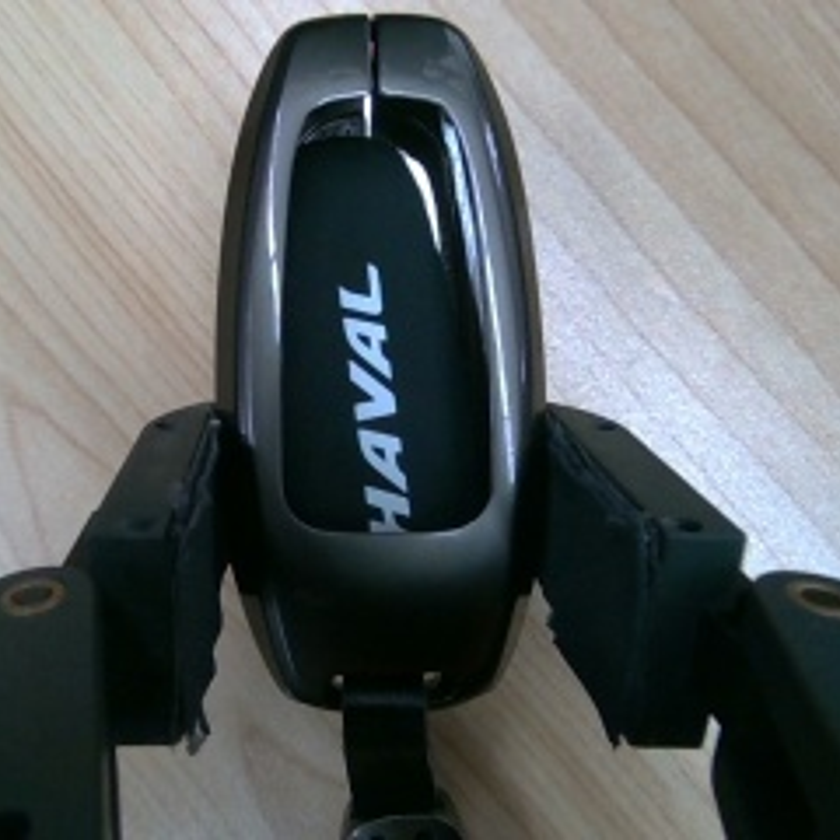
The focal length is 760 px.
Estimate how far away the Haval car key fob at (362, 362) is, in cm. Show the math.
Physical span ~ 3.8 cm
Edge pixels: (218, 362), (537, 362)
Span in pixels = 537 - 218 = 319 px
Distance from the camera = focal length * physical span / span in pixels = 760 * 3.8 / 319 = 9.1 cm
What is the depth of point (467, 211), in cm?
8.6
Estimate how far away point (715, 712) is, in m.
0.071
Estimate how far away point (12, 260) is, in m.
0.138
